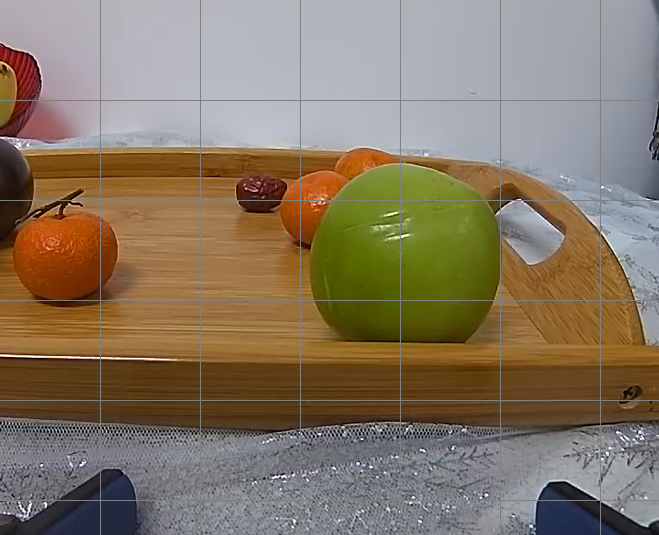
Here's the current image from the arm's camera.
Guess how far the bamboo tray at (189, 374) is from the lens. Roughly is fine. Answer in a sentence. The camera depth at the bamboo tray at (189, 374) is 16 centimeters.
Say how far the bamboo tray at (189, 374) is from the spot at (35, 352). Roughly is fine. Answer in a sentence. distance from the bamboo tray at (189, 374) to the spot at (35, 352) is roughly 4 centimeters
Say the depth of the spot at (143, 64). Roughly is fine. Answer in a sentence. Measured from the camera, the spot at (143, 64) is 70 centimeters away.
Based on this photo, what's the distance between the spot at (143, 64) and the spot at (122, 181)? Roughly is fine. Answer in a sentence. The segment joining the spot at (143, 64) and the spot at (122, 181) has a length of 37 centimeters.
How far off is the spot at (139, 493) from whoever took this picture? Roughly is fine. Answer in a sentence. In camera coordinates, the spot at (139, 493) has a depth of 15 centimeters.
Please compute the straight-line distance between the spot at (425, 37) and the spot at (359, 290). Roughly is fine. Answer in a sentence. Measured point to point, the spot at (425, 37) and the spot at (359, 290) are 59 centimeters apart.
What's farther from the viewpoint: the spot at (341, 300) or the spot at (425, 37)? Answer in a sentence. Of the pair the spot at (341, 300) and the spot at (425, 37), the one farther out is the spot at (425, 37).
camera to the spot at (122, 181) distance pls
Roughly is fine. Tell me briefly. The camera depth at the spot at (122, 181) is 38 centimeters.
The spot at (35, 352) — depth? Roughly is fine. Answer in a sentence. From the lens, the spot at (35, 352) is about 16 centimeters away.
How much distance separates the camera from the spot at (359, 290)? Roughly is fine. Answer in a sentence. Relative to the camera, the spot at (359, 290) sits at a depth of 18 centimeters.
